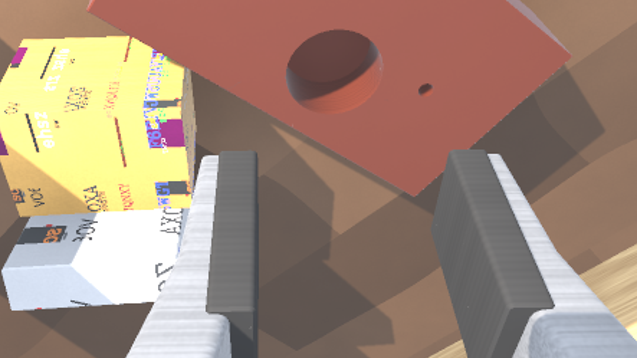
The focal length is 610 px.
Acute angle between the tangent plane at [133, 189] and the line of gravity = 90°
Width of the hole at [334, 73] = 3.0cm
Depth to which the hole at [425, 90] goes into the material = 0.6cm
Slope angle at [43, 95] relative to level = 90°
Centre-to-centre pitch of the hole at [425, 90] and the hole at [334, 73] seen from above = 3.0cm
